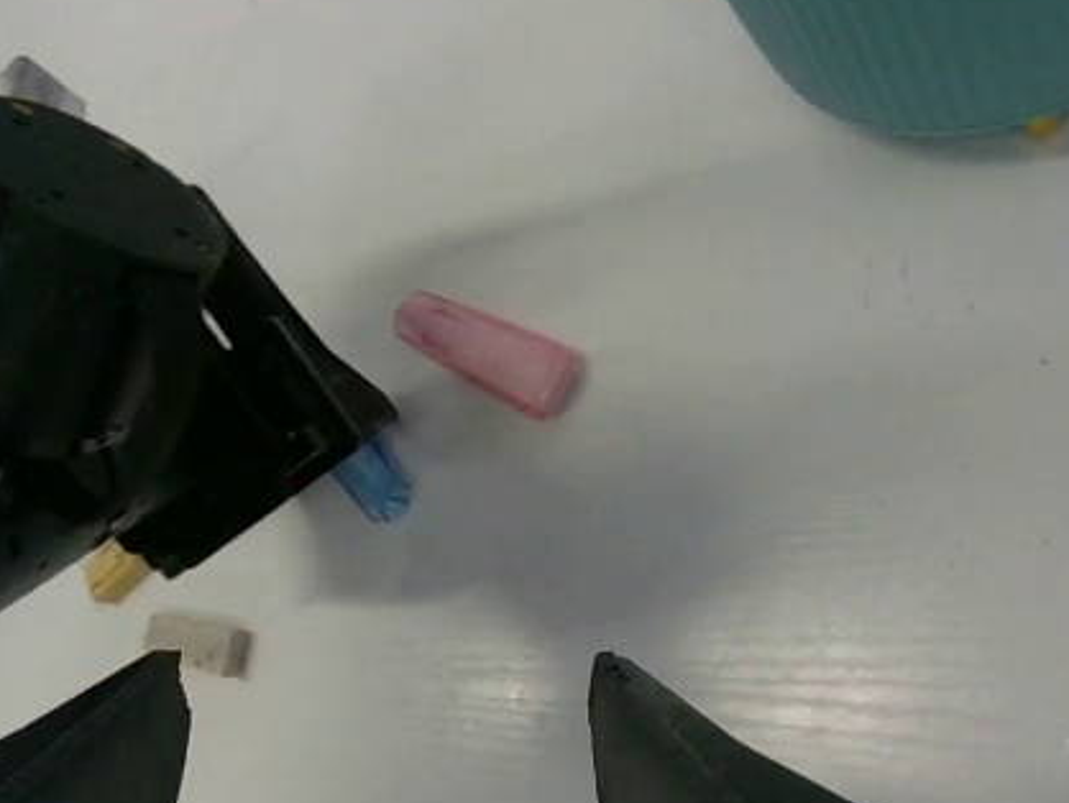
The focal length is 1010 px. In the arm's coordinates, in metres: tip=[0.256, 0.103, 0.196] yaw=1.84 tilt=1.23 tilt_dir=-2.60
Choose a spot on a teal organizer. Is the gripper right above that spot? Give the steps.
Teal organizer: at (909, 37)
Going straight down, the gripper lands at: (784, 749)
Offset right in the picture ≈ 0.068 m
Offset up in the picture ≈ 0.159 m
Picture right, in the arm's axes = (cos(yaw), sin(yaw)) = (cos(1.84), sin(1.84)) = (-0.266, 0.964)
Picture up, in the arm's axes = (-sin(yaw), cos(yaw)) = (-0.964, -0.266)
Move = offset right × picture right + offset up × picture up = 0.068 × (-0.266, 0.964) + 0.159 × (-0.964, -0.266) = (-0.171, 0.023) m
Goal = tip + move = (0.256, 0.103) + (-0.171, 0.023) = (0.085, 0.126) m
Length of the move = √((-0.171)² + 0.023²) = 0.173 m
Lined up (within 0.02 m)? 0.173 ≥ 0.02, so no
